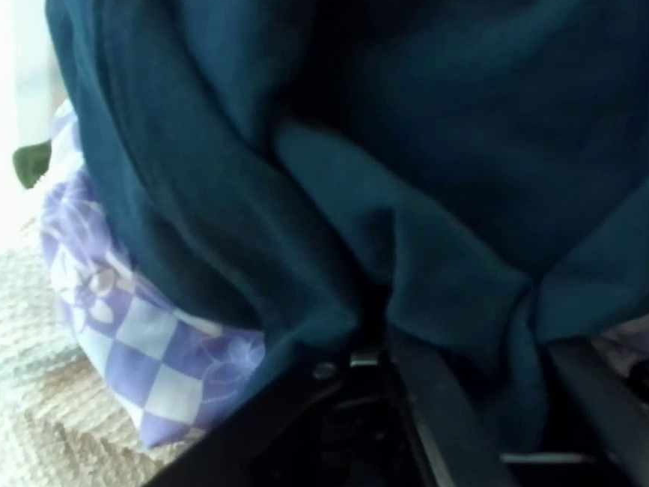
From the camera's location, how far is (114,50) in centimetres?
11.3

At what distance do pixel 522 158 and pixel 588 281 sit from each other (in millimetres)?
28

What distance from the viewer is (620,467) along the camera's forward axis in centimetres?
8.2

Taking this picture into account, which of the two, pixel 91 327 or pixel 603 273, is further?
pixel 91 327

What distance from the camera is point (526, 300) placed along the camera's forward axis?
112 mm

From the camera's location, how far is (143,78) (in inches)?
4.48

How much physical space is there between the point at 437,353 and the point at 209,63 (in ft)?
0.242

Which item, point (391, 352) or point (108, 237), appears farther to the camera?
point (108, 237)

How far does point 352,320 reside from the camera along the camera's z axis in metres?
0.116

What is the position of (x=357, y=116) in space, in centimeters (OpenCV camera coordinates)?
(0.7, -2.7, 11.9)

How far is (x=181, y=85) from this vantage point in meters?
0.113

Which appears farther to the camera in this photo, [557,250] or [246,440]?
[557,250]

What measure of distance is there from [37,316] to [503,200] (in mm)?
162

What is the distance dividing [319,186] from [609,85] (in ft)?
0.204

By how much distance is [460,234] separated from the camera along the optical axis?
0.107 m

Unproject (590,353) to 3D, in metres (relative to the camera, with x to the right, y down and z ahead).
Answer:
(0.053, 0.022, 0.107)

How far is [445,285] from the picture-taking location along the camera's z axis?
4.28 inches
